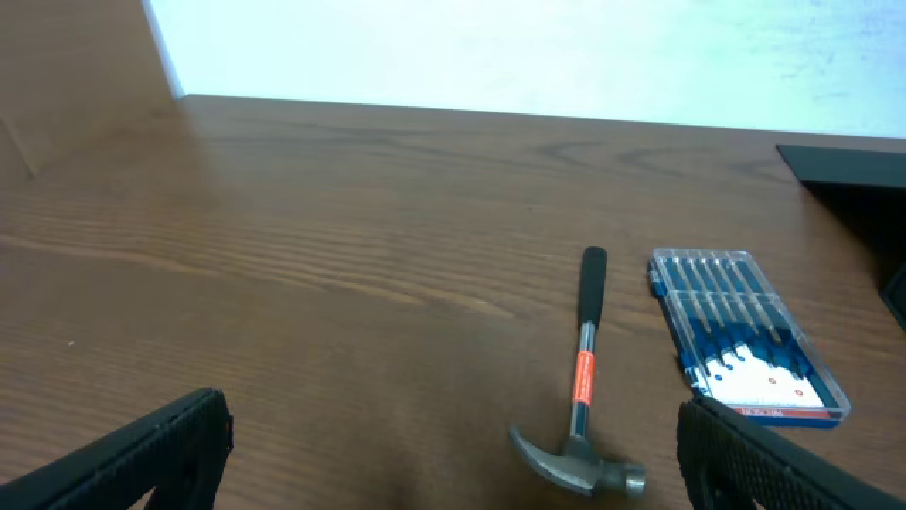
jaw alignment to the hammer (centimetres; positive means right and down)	(5.6, 10.9)
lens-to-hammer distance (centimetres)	21.1
